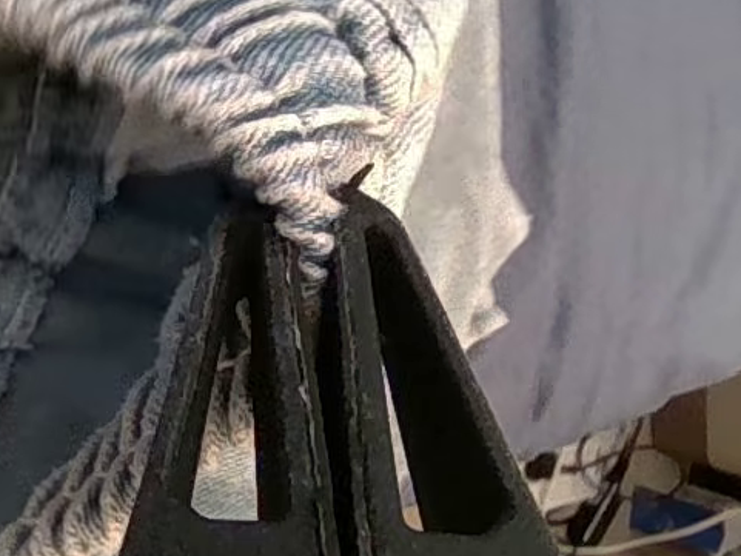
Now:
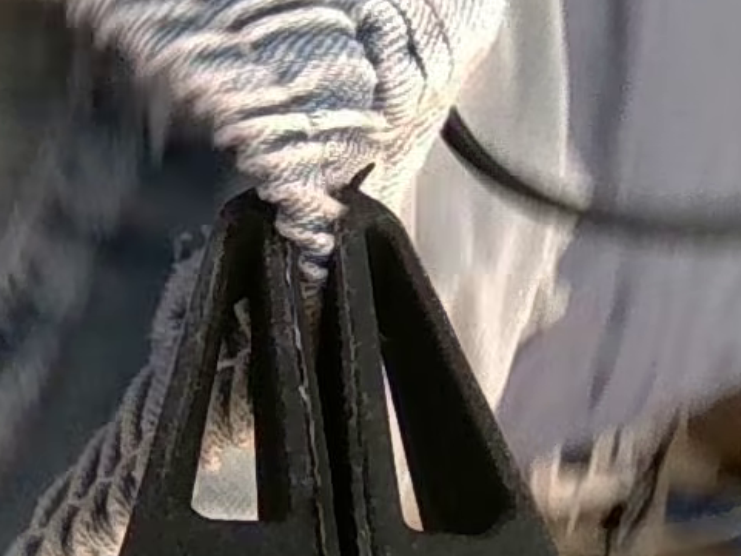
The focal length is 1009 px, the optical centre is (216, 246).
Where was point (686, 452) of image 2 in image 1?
[649, 451]
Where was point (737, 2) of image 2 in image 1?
[668, 20]
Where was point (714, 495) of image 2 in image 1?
[677, 493]
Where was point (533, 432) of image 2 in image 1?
hidden
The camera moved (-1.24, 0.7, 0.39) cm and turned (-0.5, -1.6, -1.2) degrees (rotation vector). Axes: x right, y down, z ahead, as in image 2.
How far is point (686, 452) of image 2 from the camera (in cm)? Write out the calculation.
Match in image 1: (649, 451)
Lens distortion: small
Without the rotation = (649, 451) rotated by (0.5, 1.6, 1.2) degrees = (678, 454)
Disparity in x = 678 - 686 = -8 px, too small to triangulate
Depth by eye ≈ 155.5 cm
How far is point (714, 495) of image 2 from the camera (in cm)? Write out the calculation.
Match in image 1: (677, 493)
Lens distortion: small
Without the rotation = (677, 493) rotated by (0.5, 1.6, 1.2) degrees = (705, 497)
Disparity in x = 705 - 714 = -9 px, too small to triangulate
Depth by eye ≈ 151.6 cm
